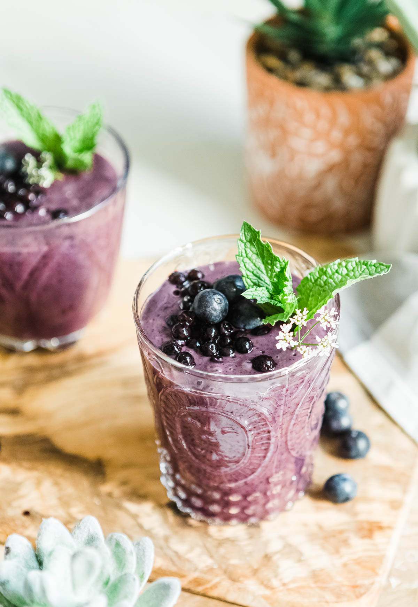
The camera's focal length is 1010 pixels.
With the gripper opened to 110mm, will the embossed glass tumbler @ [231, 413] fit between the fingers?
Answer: Yep.
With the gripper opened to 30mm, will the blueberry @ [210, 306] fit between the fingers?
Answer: Yep.
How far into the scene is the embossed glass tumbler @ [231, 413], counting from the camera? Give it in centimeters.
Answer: 39.8cm.
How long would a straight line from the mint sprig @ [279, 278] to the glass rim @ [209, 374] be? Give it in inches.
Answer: 2.0in.
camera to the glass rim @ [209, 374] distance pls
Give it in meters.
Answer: 0.388m.
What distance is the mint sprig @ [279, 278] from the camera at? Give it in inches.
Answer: 16.1in.
